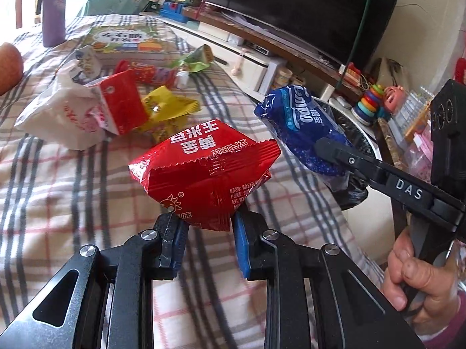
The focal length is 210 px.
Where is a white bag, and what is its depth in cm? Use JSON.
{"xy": [58, 111], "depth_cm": 13.4}
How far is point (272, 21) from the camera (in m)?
1.122
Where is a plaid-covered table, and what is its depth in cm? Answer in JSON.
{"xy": [34, 192], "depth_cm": 13.0}
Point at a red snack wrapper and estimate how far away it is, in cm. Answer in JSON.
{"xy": [204, 165], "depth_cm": 9.1}
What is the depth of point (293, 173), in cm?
23.0
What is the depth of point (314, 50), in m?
1.081
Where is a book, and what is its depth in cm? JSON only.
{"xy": [124, 43], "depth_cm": 32.9}
